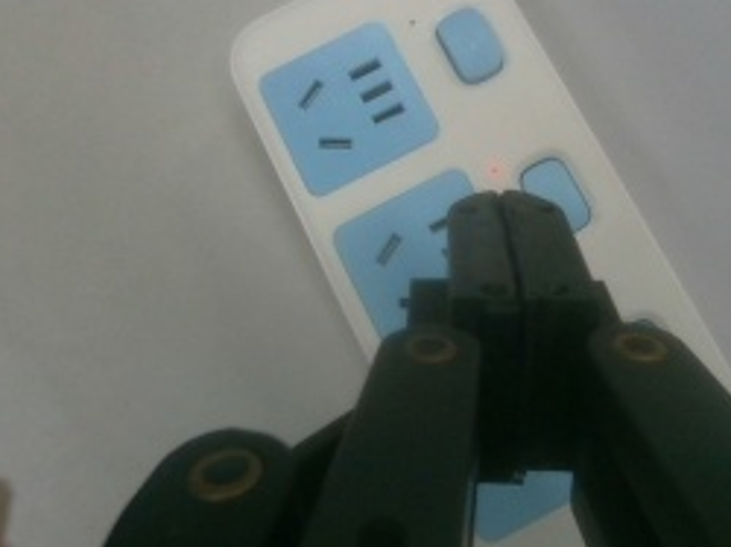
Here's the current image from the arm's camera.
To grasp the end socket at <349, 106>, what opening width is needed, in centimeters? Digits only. 3.4
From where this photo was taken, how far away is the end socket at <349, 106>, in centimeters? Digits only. 15.3
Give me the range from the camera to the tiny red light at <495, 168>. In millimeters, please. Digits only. 149
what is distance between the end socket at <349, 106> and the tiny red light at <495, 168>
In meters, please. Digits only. 0.038
